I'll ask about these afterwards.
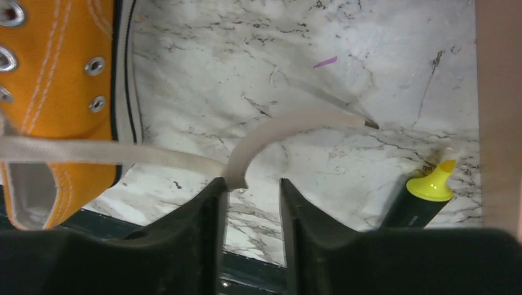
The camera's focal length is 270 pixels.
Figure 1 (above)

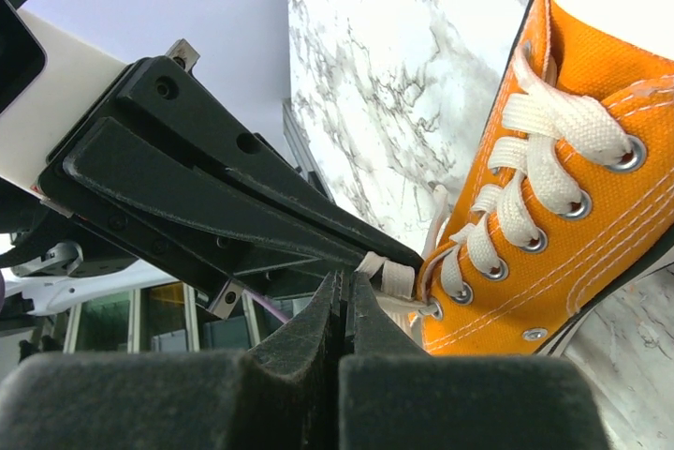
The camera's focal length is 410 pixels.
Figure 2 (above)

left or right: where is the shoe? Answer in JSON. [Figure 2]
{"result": "right"}
